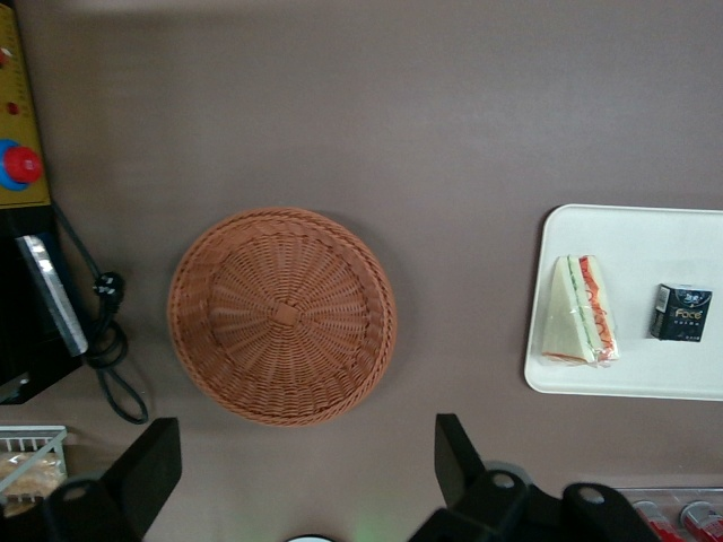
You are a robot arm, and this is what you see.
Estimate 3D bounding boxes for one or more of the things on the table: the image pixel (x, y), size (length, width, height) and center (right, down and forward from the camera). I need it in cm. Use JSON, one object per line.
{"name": "round wicker basket", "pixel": [286, 316], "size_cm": [28.1, 28.1, 5.8], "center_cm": [-9.9, 6.1, 58.2]}

